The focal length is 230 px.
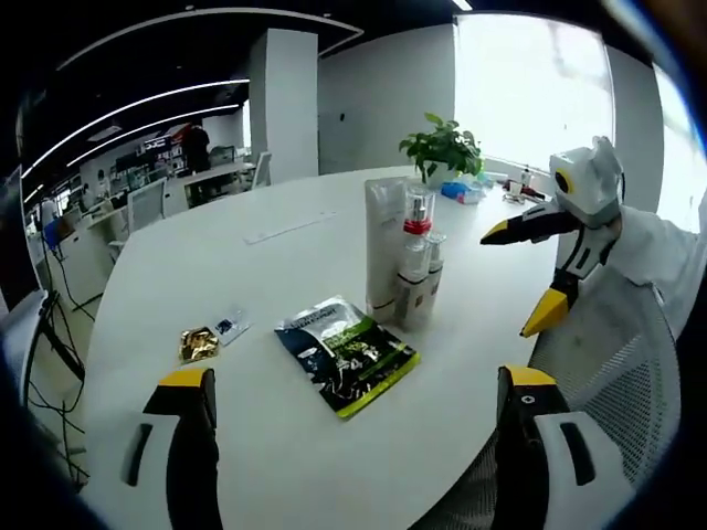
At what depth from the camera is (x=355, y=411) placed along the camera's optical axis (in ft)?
0.653

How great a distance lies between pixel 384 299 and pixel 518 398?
221 millimetres

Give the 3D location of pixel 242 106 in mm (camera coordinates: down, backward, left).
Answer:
(-3750, -4120, 2741)

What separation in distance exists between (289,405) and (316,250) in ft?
1.096

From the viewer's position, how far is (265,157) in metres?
1.733

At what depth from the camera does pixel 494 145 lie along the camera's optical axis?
1871 mm

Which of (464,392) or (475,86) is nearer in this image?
(464,392)

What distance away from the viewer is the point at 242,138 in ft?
14.543

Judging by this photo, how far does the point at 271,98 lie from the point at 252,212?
247.5 centimetres

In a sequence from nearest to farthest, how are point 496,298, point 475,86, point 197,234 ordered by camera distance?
point 496,298 < point 197,234 < point 475,86

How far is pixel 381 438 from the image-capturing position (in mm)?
175

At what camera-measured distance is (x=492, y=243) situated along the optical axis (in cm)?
26.8

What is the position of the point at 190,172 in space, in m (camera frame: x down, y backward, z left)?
(-1.139, -2.196, 2.081)

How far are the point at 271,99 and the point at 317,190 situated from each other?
2310 millimetres

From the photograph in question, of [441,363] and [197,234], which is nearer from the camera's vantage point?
[441,363]

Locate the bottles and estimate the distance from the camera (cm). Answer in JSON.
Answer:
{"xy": [410, 268], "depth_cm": 25.0}

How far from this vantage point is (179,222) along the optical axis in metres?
0.693

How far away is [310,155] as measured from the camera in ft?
9.541
